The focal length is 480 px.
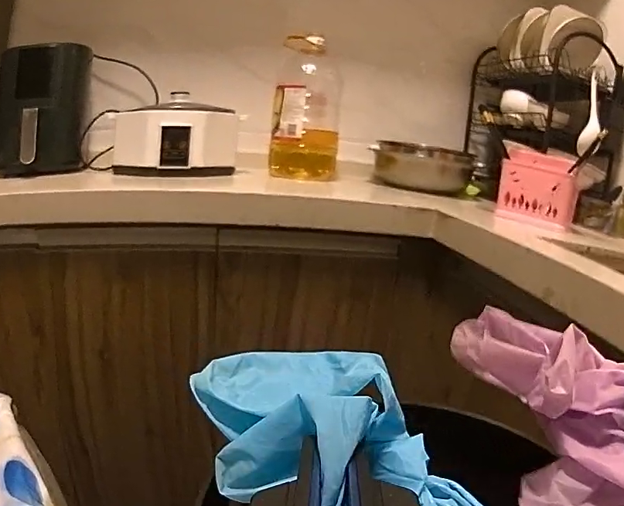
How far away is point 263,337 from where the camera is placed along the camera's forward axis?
0.759 m

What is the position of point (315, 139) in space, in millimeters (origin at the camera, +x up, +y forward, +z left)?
(254, 1028, -5)

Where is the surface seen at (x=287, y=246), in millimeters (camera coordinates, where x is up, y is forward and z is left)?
(11, 733, 38)

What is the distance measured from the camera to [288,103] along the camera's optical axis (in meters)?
1.007

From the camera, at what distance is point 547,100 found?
993mm

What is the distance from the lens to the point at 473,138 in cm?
130.7

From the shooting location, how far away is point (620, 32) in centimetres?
95.0

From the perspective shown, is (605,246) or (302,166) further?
(302,166)

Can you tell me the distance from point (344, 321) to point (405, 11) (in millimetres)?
942

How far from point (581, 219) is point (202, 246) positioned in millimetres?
839

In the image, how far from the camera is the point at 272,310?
2.463 ft

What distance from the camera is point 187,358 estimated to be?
0.741 meters

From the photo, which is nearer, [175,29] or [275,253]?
[275,253]

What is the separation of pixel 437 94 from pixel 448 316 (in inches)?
31.98

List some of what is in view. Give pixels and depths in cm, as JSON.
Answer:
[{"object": "L-shaped counter", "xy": [185, 195], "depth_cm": 67.1}, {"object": "pink bag", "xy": [564, 414], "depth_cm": 12.1}, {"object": "crumpled blue plastic bag", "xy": [280, 414], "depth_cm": 11.3}, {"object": "oil bottle", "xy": [303, 113], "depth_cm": 100.5}]

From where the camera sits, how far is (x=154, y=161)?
2.849 ft

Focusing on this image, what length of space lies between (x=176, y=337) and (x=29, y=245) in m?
0.287

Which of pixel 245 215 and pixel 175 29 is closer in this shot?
pixel 245 215
